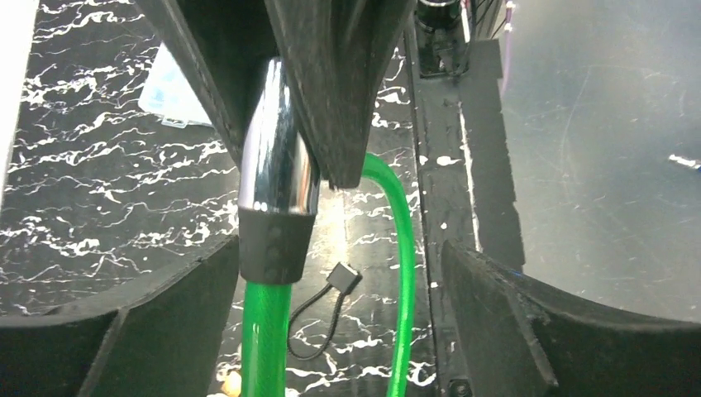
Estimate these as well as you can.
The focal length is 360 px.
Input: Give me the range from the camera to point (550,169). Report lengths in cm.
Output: Estimated at 46.4 centimetres.
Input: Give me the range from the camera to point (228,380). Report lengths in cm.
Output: Estimated at 46.9 centimetres.
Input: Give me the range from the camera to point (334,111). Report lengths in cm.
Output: Estimated at 8.3 centimetres.
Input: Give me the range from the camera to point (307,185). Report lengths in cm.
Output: Estimated at 8.9 centimetres.
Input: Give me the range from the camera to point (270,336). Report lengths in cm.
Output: Estimated at 9.2 centimetres.
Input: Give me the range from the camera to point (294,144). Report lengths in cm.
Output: Estimated at 8.6 centimetres.
